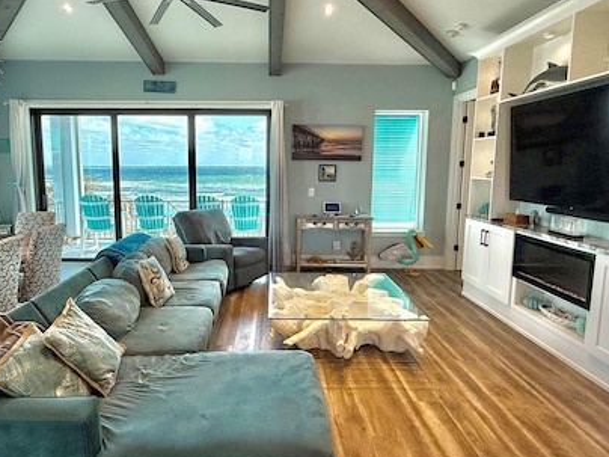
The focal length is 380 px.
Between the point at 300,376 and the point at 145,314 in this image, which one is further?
the point at 145,314

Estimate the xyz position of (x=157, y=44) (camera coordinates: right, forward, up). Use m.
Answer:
(-1.86, 4.50, 2.32)

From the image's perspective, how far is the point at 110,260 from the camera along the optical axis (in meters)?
2.83

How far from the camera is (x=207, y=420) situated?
1470 millimetres

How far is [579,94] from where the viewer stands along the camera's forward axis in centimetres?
302

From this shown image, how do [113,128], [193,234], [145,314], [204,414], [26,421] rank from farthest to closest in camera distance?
[113,128], [193,234], [145,314], [204,414], [26,421]

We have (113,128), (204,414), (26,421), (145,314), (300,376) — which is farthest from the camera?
(113,128)

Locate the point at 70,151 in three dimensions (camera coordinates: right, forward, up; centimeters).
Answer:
(-341, 514, 112)

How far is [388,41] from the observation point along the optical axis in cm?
468

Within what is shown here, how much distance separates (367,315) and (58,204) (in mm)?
4849

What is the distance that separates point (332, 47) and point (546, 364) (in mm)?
3992

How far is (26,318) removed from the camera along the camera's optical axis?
68.8 inches

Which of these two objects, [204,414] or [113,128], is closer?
[204,414]

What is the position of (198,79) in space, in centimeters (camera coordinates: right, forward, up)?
(-146, 493, 203)

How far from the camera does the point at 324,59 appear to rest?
5.01m

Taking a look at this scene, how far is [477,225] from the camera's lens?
13.5 feet

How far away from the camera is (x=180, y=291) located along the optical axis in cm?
298

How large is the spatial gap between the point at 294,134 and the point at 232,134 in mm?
883

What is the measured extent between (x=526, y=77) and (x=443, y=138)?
5.22 feet

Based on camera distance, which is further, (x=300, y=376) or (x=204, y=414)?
(x=300, y=376)

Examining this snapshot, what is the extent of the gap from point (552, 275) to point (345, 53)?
344 cm

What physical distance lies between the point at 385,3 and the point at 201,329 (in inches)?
136

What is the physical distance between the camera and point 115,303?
2.17 metres
